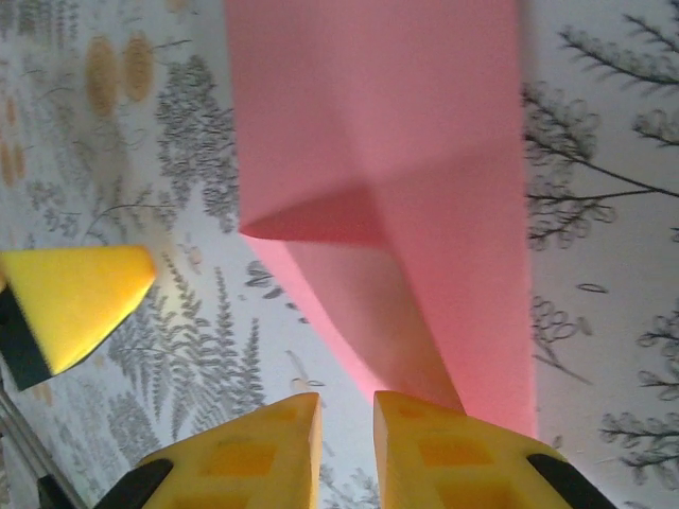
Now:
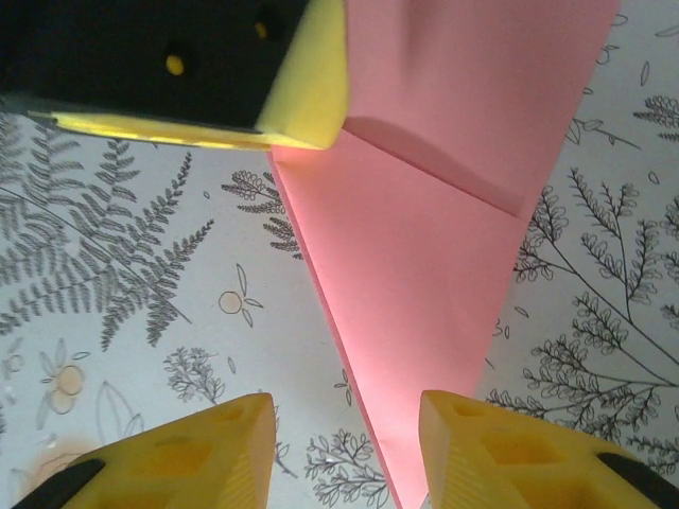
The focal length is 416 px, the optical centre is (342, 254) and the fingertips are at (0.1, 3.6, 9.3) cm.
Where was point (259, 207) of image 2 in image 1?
[276, 290]
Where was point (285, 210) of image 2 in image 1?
[287, 288]
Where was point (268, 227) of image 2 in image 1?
[290, 305]
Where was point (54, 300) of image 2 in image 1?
[209, 423]
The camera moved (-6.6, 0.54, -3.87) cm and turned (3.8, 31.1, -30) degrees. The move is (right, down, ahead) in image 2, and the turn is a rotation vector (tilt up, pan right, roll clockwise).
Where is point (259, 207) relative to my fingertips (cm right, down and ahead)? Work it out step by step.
In image 1: (276, 290)
Lens distortion: small
Corrected for the turn = (276, 290) rotated by (-3.8, -31.1, 30) degrees = (-19, 211)
Disparity in x = -19 − 259 = -278 px
Pixels from centre = -19 − 342 = -361 px
Depth = (focal length × move right − pixels from centre × move ahead) / disparity = (416 × (-6.6) − (-361) × (-3.87)) / (-278) = (-2745.6 − 1397.07) / (-278) = -4142.67 / (-278) = 14.9 cm
Right of the camera = (x − centre x) × depth / focal length = (259 − 342) × 14.9 / 416 = -3.0 cm
Down from the camera = (y − centre y) × depth / focal length = (207 − 254) × 14.9 / 416 = -1.7 cm
Offset = (right, down, depth) − fingertips = (-3.0, -1.7, 14.9) − (0.1, 3.6, 9.3) = (-3.1, -5.3, 5.6) cm
Between the fingers? no
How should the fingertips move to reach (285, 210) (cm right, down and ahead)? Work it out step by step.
In image 1: (287, 288)
Lens distortion: small
Corrected for the turn = (287, 288) rotated by (-3.8, -31.1, 30) degrees = (-1, 217)
Disparity in x = -1 − 285 = -286 px
Pixels from centre = -1 − 342 = -343 px
Depth = (focal length × move right − pixels from centre × move ahead) / disparity = (416 × (-6.6) − (-343) × (-3.87)) / (-286) = (-2745.6 − 1327.41) / (-286) = -4073.01 / (-286) = 14.2 cm
Right of the camera = (x − centre x) × depth / focal length = (285 − 342) × 14.2 / 416 = -1.9 cm
Down from the camera = (y − centre y) × depth / focal length = (210 − 254) × 14.2 / 416 = -1.5 cm
Offset = (right, down, depth) − fingertips = (-1.9, -1.5, 14.2) − (0.1, 3.6, 9.3) = (-2.0, -5.1, 4.9) cm
Between the fingers? no
